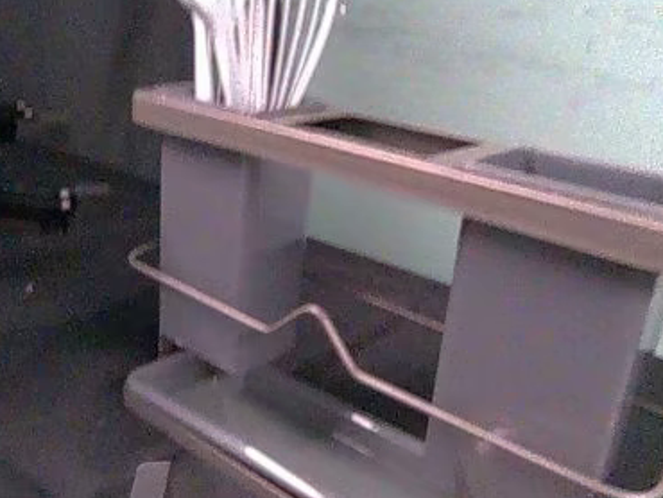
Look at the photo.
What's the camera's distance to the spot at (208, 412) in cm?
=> Around 33.9 centimeters.
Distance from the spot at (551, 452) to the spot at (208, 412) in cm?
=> Around 16.7 centimeters.
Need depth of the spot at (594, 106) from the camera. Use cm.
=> Around 75.5 centimeters.
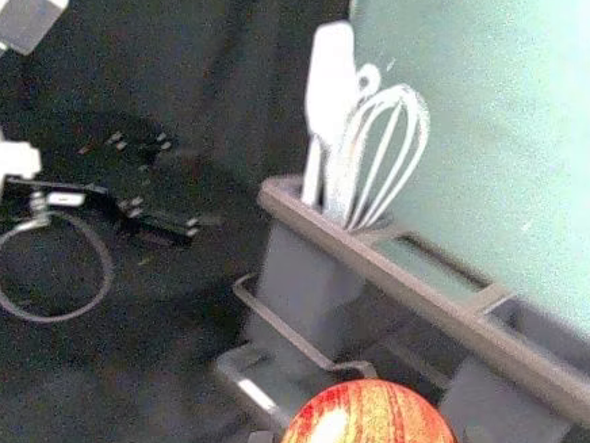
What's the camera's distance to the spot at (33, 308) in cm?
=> Around 42.0 centimeters.
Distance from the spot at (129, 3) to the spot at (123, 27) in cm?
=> Around 3.5 centimeters.
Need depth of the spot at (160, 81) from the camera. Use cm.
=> Around 86.8 centimeters.
